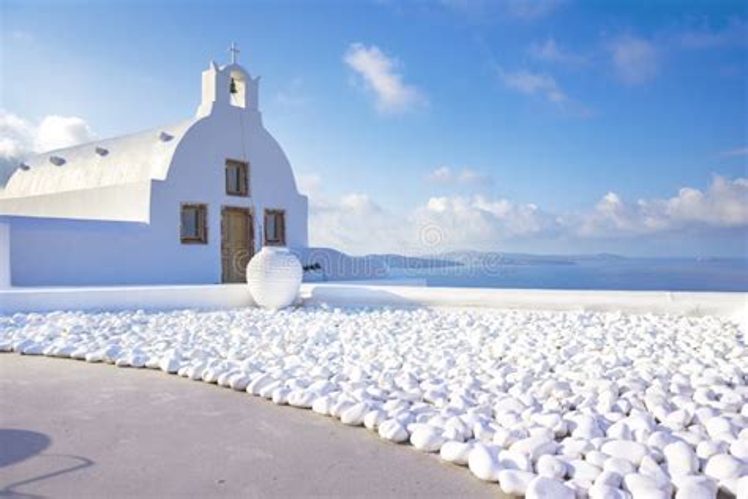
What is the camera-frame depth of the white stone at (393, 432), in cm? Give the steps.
Edge pixels: (378, 426), (409, 437)
True span across the view ~ 12.8 cm
Apparent span = sqrt((409 - 378)**2 + (437 - 426)**2) = 33 px
Focal length ~ 580 px
Depth = focal length * true span / apparent span = 580 * 12.8 / 33 = 225.0 cm
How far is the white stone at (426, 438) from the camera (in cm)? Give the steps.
Edge pixels: (409, 439), (443, 439)
True span across the view ~ 12.9 cm
Apparent span = 443 - 409 = 34 px
Depth = focal length * true span / apparent span = 580 * 12.9 / 34 = 220.1 cm
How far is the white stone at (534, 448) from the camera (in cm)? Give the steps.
Edge pixels: (510, 448), (557, 448)
True span across the view ~ 16.7 cm
Apparent span = 557 - 510 = 47 px
Depth = focal length * true span / apparent span = 580 * 16.7 / 47 = 206.1 cm
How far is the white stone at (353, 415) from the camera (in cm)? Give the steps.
Edge pixels: (342, 412), (368, 412)
True span across the view ~ 10.8 cm
Apparent span = 368 - 342 = 26 px
Depth = focal length * true span / apparent span = 580 * 10.8 / 26 = 240.9 cm
